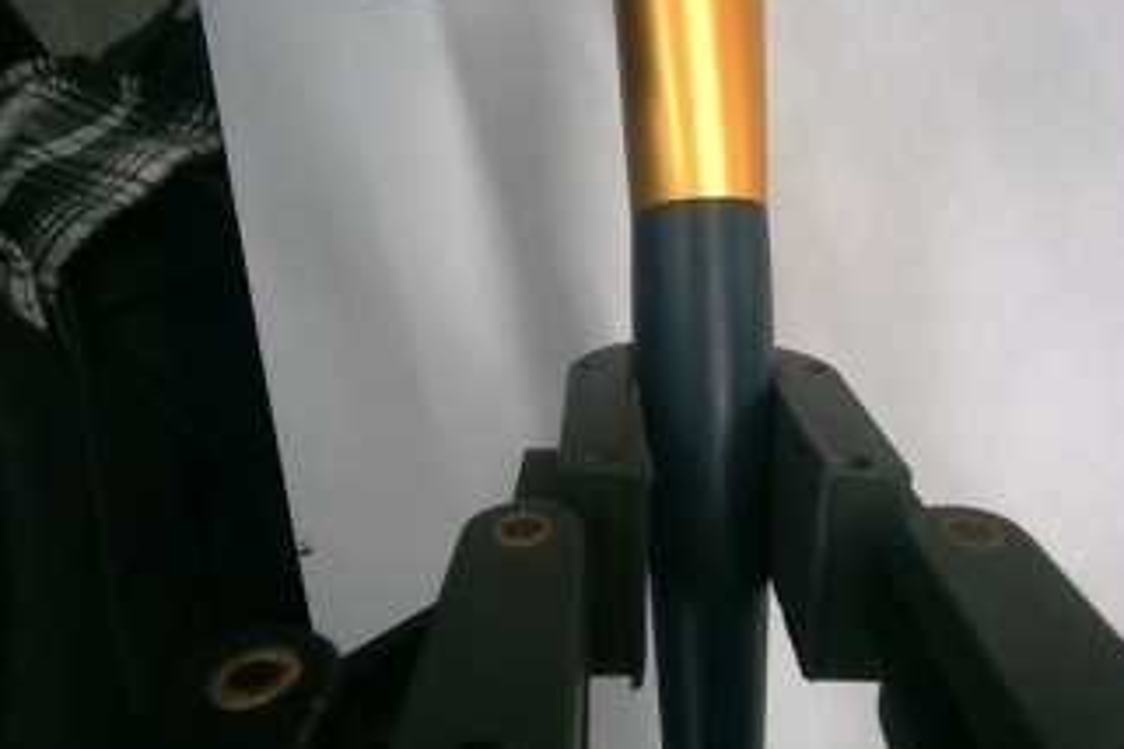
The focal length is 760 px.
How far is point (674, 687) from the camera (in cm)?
9.3
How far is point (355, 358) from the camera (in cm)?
17.0
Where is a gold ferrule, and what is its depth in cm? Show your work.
Location: (691, 36)
Opposite edges: (624, 85), (761, 81)
Apparent span = sqrt((761 - 624)^2 + (85 - 81)^2) = 137 px
Real span ≈ 1.5 cm
Depth = focal length * real span / apparent span = 760 * 1.5 / 137 = 8.3 cm
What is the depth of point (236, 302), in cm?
24.5
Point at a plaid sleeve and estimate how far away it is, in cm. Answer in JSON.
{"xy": [61, 145], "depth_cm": 24.7}
